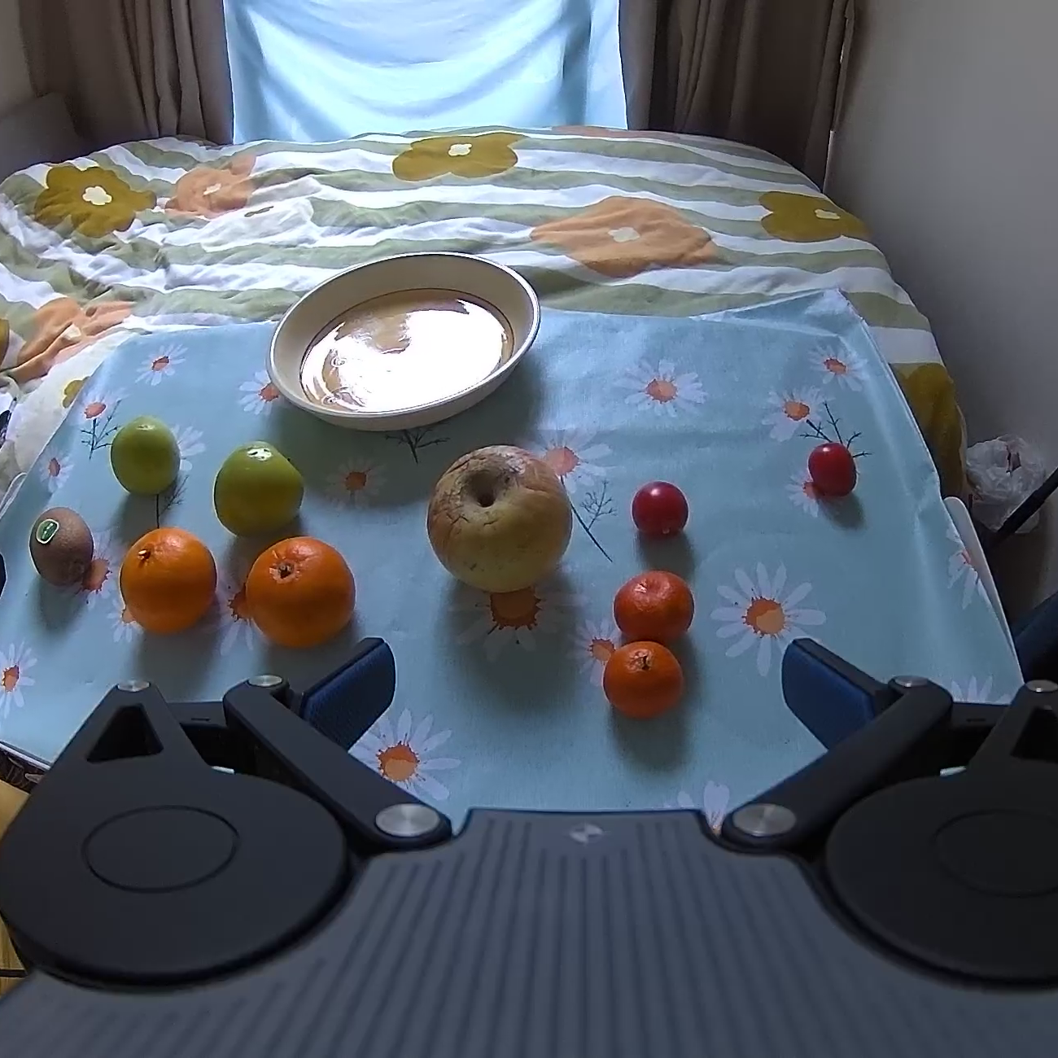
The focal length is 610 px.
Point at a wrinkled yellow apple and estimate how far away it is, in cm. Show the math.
Pixel: (499, 518)
Opposite edges: (434, 488), (565, 551)
Span in pixels = sqrt((565 - 434)^2 + (551 - 488)^2) = 145 px
Physical span ≈ 7.2 cm
Distance = focal length * physical span / span in pixels = 610 * 7.2 / 145 = 30.3 cm
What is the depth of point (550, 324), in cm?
46.6
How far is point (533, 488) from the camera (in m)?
0.29
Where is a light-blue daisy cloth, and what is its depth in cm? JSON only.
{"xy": [698, 456], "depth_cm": 38.5}
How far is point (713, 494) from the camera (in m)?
0.37
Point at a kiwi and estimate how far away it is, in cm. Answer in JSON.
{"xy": [61, 544], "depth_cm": 28.2}
